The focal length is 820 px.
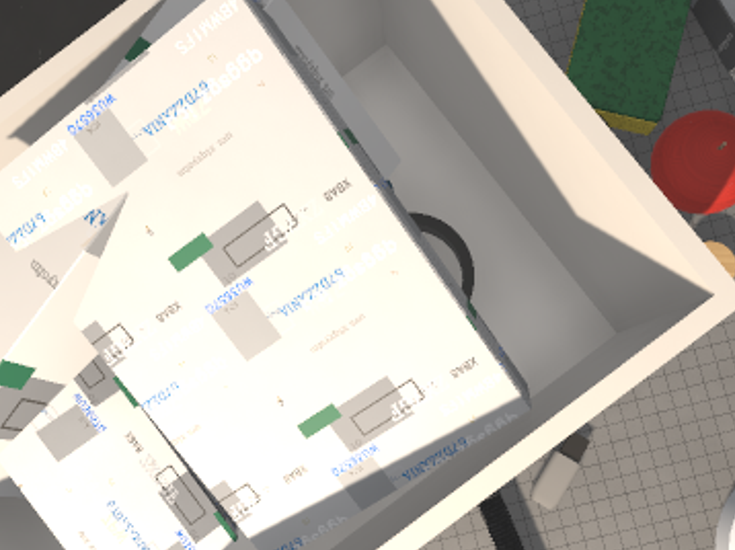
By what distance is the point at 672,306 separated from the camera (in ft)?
1.424

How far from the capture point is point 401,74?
628 millimetres

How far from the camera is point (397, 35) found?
58.7 centimetres

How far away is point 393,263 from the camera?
0.385 m

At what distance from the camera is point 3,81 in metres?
1.451

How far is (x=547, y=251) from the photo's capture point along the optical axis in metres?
0.597

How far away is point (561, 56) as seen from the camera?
2.039 feet

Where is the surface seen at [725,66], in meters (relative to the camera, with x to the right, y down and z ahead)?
(0.264, -0.152, 0.606)

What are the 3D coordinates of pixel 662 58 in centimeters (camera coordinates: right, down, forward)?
(20.7, -15.1, 57.9)

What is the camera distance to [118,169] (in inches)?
15.37

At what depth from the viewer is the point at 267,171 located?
1.254 ft
